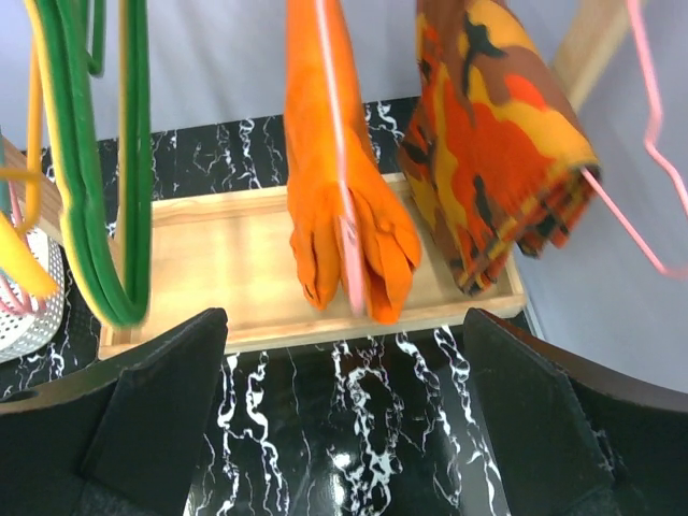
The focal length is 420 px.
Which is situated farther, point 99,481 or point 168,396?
point 168,396

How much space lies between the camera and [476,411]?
21.64 inches

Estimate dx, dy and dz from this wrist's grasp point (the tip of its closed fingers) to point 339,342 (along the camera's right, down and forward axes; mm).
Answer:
(-11, 93, 443)

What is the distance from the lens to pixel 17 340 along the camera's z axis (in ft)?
1.695

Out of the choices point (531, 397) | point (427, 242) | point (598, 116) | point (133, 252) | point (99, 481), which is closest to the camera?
point (99, 481)

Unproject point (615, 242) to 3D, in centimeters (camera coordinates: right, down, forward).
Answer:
(27.7, -2.1, 43.2)

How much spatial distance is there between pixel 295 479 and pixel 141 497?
18.93 inches

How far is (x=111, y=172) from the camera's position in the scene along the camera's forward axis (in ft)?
2.386

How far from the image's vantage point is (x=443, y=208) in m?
0.470

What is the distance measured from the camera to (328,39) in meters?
0.340

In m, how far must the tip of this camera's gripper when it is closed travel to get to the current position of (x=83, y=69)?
0.190

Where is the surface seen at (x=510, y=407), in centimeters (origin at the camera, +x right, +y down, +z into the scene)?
(4.2, 3.8, 10.8)

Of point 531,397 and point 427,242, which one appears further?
point 427,242

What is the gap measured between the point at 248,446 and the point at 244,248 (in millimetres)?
283

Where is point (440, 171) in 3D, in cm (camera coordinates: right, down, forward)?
(9.9, -9.8, 45.5)

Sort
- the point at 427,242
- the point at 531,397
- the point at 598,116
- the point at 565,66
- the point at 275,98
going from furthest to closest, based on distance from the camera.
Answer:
1. the point at 275,98
2. the point at 427,242
3. the point at 598,116
4. the point at 565,66
5. the point at 531,397

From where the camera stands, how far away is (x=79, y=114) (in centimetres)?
20.6

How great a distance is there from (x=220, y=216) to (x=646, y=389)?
0.652 meters

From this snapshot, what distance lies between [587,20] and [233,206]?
19.71 inches

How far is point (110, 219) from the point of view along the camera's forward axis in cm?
68.5

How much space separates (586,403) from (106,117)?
83.9 cm

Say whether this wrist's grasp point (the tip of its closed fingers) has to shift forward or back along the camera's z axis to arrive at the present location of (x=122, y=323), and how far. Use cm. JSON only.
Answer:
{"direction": "forward", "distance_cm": 8.2}

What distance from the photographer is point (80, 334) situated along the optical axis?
600 millimetres

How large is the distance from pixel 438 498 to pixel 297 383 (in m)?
0.225

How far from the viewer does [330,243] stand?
0.361 meters

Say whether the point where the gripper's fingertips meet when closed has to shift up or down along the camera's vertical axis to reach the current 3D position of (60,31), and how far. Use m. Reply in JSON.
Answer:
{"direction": "up", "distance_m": 0.135}
